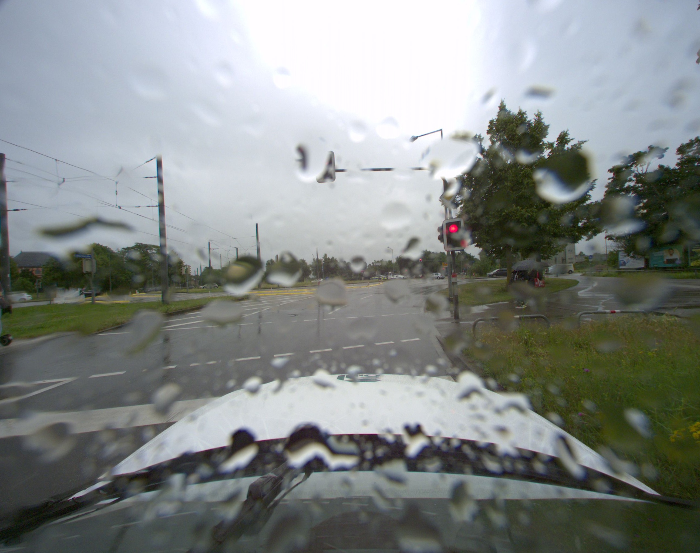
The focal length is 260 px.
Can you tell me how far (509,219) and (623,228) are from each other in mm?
40275

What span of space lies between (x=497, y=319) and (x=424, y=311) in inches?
205

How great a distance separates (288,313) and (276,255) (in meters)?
23.0

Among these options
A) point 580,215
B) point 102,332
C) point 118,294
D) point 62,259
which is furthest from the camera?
point 118,294

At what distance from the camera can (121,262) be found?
254ft

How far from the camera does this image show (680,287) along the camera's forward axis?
1312 cm

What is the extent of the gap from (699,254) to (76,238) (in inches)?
3918

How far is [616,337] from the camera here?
4581mm

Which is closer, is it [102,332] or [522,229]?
[102,332]

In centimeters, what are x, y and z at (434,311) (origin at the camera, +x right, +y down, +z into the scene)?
(322, 146, 1067)

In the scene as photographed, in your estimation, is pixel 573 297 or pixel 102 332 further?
pixel 573 297

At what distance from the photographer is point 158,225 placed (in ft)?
47.3

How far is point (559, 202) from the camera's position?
14.2 meters

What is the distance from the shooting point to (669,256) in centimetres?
3211

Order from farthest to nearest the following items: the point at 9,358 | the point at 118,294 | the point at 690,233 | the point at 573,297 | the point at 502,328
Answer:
1. the point at 118,294
2. the point at 690,233
3. the point at 573,297
4. the point at 9,358
5. the point at 502,328

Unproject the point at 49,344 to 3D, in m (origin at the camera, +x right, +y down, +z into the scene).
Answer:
(-7.53, 1.68, 6.46)

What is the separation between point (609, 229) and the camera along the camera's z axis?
3503 cm

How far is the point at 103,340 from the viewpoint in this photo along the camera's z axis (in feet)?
26.1

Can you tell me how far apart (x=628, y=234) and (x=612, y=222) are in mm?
3944

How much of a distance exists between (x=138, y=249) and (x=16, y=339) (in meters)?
83.6

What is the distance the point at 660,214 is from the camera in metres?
33.8

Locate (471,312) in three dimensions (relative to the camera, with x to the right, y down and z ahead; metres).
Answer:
(4.19, 1.35, 9.41)

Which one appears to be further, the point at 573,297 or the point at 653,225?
the point at 653,225
